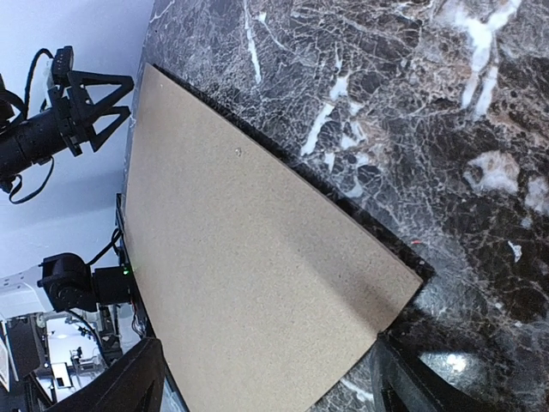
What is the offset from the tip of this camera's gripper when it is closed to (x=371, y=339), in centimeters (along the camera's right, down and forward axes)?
(3.9, -0.3, 0.3)

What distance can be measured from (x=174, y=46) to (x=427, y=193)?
0.287 m

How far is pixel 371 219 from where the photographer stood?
100 mm

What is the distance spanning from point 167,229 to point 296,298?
0.180 m

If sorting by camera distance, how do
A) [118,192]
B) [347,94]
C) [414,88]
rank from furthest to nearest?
[118,192] > [347,94] > [414,88]

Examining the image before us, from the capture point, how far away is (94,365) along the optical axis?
2.352 metres

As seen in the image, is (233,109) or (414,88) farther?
(233,109)

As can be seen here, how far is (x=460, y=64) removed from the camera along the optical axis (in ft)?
0.225

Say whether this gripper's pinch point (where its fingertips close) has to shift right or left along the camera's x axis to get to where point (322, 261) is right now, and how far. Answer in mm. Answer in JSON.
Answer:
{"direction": "right", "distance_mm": 22}

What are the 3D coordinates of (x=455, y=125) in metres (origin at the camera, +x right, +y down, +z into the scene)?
(0.056, -0.024, 0.073)

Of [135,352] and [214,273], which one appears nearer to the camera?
[135,352]

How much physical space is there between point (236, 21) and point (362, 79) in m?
0.117

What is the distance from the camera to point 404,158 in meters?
0.088

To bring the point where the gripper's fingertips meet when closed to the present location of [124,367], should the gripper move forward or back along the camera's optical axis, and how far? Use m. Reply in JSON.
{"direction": "back", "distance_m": 0.023}

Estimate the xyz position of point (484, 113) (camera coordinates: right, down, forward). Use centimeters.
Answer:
(6.2, -2.6, 6.5)

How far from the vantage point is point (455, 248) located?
75mm

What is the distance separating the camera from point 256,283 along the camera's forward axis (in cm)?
15.4

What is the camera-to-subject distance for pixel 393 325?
0.302 ft

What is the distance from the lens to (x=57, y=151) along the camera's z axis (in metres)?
0.294

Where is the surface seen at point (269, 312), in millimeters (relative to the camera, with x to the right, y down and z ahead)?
(2, 55, 146)

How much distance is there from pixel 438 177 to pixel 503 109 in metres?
0.029

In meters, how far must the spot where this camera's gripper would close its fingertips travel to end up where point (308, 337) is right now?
0.036

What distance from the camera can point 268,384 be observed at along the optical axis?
14.9 cm

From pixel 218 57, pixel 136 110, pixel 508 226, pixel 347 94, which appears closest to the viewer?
pixel 508 226

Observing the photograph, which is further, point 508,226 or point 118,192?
point 118,192

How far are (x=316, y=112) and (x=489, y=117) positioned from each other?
71 mm

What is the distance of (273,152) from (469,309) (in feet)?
0.359
